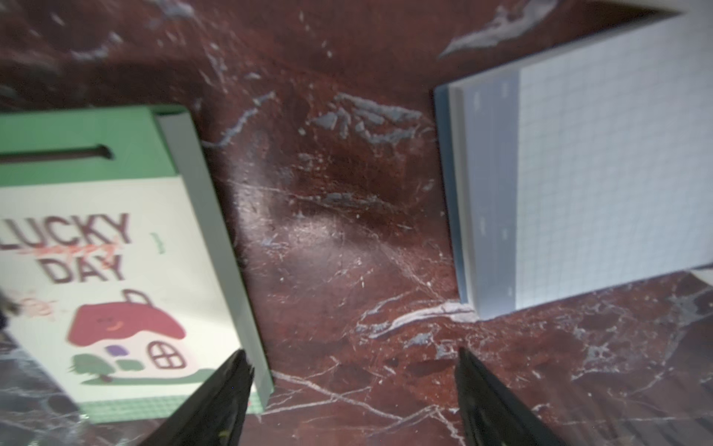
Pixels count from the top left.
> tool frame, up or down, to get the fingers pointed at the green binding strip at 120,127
up
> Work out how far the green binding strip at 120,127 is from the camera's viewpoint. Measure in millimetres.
roughly 68 mm
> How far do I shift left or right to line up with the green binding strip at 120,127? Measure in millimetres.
left: 63 mm
